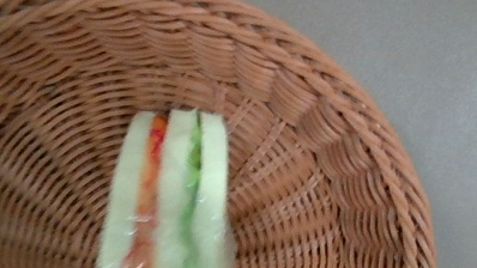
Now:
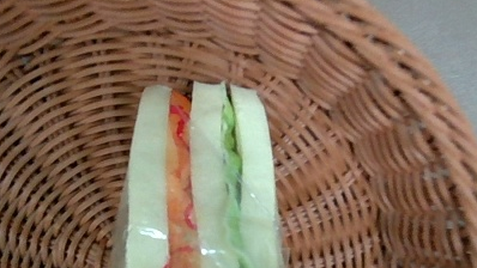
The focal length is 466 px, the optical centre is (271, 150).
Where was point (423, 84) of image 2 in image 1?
[361, 106]
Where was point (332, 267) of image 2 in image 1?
[300, 255]
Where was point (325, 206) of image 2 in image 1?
[293, 204]
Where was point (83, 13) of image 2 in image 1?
[96, 53]
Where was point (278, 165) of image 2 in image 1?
[252, 172]
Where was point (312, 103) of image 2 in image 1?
[281, 121]
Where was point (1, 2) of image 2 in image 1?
[35, 47]
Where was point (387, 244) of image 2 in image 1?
[346, 236]
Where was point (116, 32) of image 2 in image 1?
[123, 66]
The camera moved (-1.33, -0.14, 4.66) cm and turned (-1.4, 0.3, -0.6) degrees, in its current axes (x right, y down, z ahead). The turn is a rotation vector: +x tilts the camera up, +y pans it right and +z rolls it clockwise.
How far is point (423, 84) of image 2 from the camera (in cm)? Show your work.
Same point in image 1: (361, 106)
Lens distortion: small
Corrected for the turn = (361, 106) rotated by (1.4, -0.3, 0.6) degrees = (359, 95)
Shift in x = 359 − 423 = -64 px
Pixels from centre = 359 − 271 = 88 px
Depth = (focal length × move right − pixels from centre × move ahead) ÷ shift = (466 × (-1.33) − 88 × 4.66) ÷ (-64) = (-619.78 − 410.08) ÷ (-64) = -1029.86 ÷ (-64) = 16.1 cm
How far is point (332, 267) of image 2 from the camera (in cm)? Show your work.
Same point in image 1: (300, 255)
Lens distortion: small
Corrected for the turn = (300, 255) rotated by (1.4, -0.3, 0.6) degrees = (296, 243)
Shift in x = 296 − 332 = -36 px
Pixels from centre = 296 − 271 = 25 px
Depth = (focal length × move right − pixels from centre × move ahead) ÷ shift = (466 × (-1.33) − 25 × 4.66) ÷ (-36) = (-619.78 − 116.5) ÷ (-36) = -736.28 ÷ (-36) = 20.5 cm
